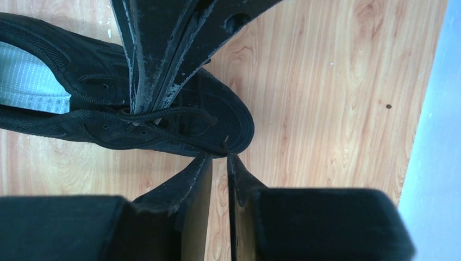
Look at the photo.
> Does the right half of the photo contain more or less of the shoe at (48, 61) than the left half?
less
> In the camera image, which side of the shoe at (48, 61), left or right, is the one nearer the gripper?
right
